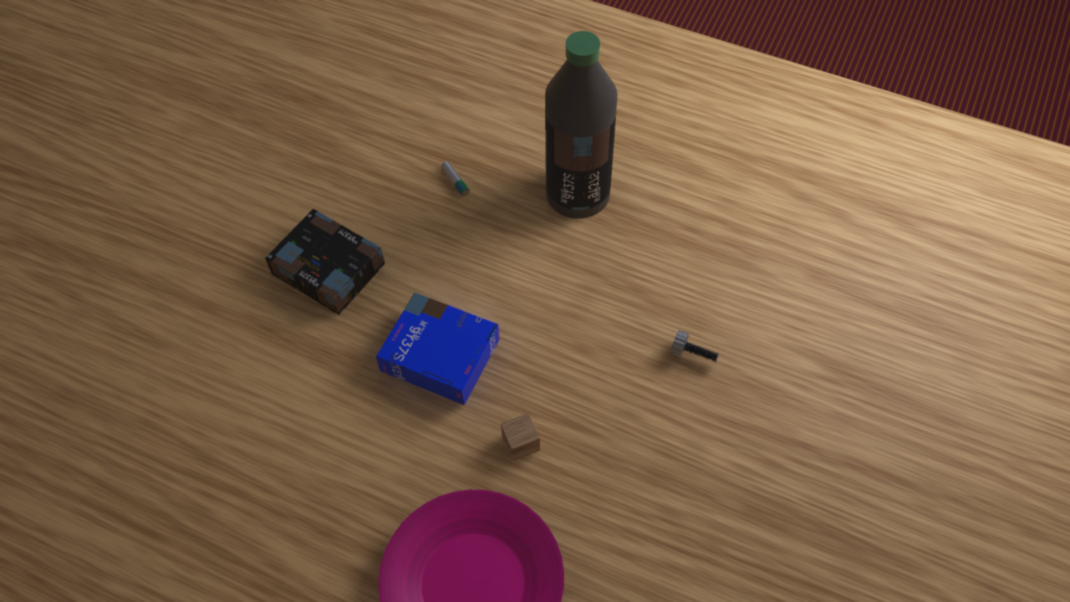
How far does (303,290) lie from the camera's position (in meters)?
1.005

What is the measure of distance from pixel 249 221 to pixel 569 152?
34.1cm

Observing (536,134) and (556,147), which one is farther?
(536,134)

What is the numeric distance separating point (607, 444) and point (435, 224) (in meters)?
0.294

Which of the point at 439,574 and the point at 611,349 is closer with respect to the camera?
the point at 439,574

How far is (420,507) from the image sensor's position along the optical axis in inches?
34.37

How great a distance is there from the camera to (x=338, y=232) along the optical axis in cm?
101.5

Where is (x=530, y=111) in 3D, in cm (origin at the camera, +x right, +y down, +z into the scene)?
(-0.5, -20.7, 113.4)

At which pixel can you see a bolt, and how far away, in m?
[690,348], 0.957 m

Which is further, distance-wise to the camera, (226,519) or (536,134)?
(536,134)

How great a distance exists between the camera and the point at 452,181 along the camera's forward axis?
3.525ft

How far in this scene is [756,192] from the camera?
107.0cm

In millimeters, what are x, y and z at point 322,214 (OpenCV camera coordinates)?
(-211, -86, 1027)

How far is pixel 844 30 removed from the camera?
250.3 centimetres

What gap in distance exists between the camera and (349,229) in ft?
3.335

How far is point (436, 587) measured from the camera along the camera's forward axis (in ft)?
2.802

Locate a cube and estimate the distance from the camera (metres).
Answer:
[520,436], 0.900 metres

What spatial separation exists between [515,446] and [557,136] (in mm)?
288

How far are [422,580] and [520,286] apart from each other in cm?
30.1
